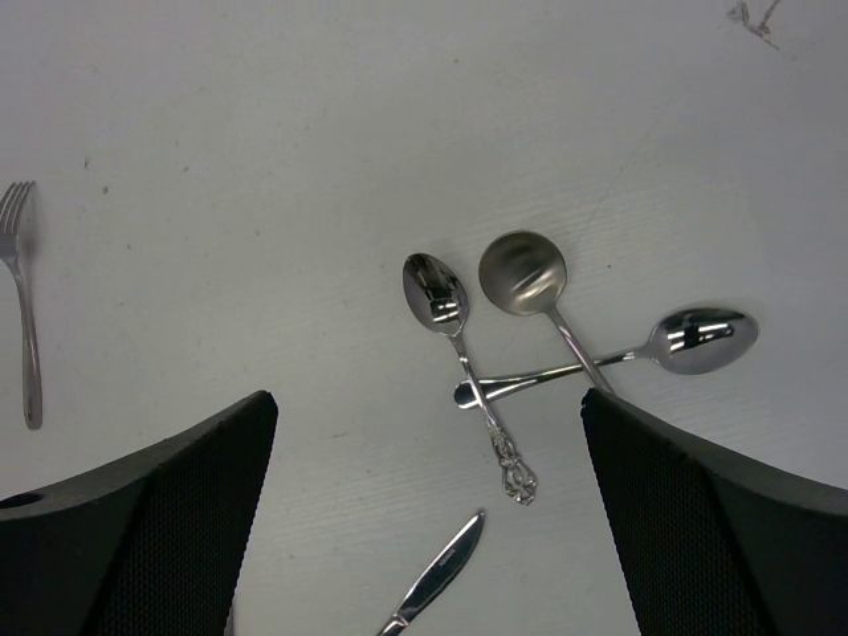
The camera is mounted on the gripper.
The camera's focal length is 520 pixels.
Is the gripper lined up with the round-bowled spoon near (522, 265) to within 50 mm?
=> No.
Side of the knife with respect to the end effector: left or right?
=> Right, that's it.
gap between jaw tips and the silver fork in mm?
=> Roughly 426 mm.
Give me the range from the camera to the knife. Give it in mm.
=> Its depth is about 329 mm.
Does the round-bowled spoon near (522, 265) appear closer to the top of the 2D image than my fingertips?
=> Yes.
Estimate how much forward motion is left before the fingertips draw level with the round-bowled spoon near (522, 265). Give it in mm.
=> 127 mm or so.
